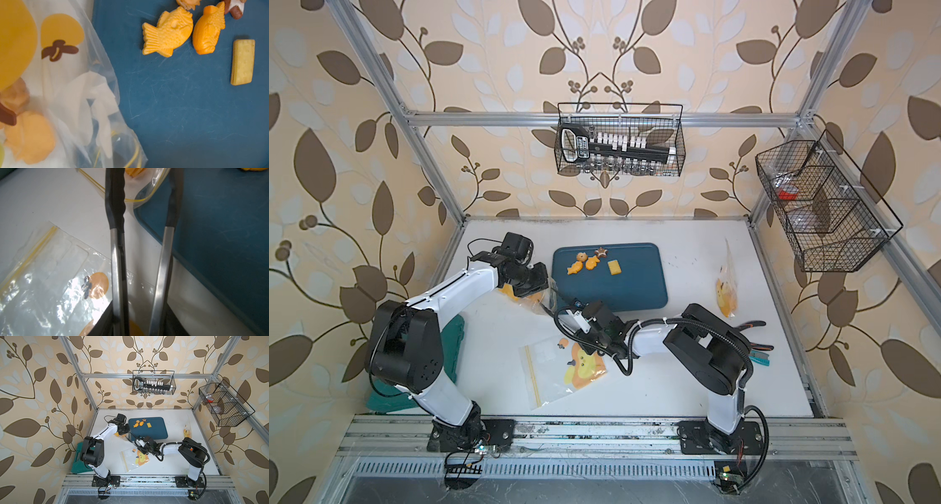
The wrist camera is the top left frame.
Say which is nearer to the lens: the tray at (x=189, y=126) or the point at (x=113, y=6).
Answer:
The point at (x=113, y=6)
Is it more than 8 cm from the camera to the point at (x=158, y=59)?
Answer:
Yes
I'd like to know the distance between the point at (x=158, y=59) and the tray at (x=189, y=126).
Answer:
9.4 cm
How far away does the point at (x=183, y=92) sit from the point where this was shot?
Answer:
21.5 cm
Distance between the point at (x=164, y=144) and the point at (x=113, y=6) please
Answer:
15.4 cm
